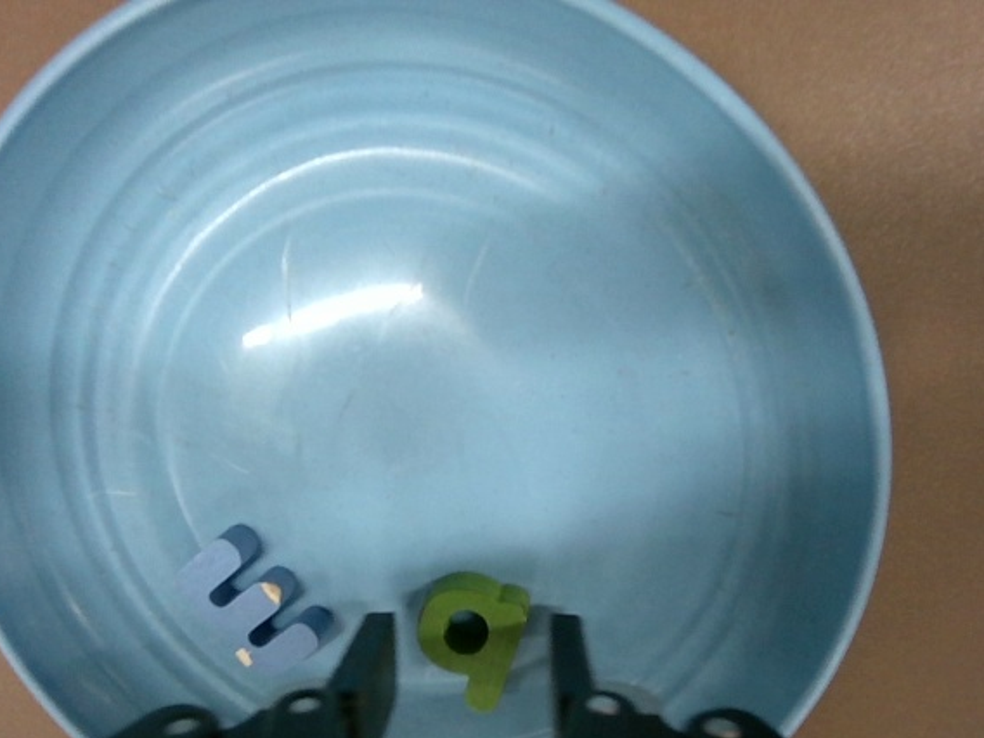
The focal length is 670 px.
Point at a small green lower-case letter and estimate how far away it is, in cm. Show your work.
Position in the image: (473, 614)
Opposite edges: (420, 622), (515, 654)
Span in the image = √((515 − 420)² + (654 − 622)²) = 100 px
Physical span ≈ 2.4 cm
Distance from the camera = focal length × physical span ÷ span in the image = 670 × 2.4 ÷ 100 = 16.1 cm
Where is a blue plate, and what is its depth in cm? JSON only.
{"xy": [427, 290], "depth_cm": 14.7}
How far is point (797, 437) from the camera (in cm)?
13.5
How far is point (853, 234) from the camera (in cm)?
13.9
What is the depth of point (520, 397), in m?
0.150
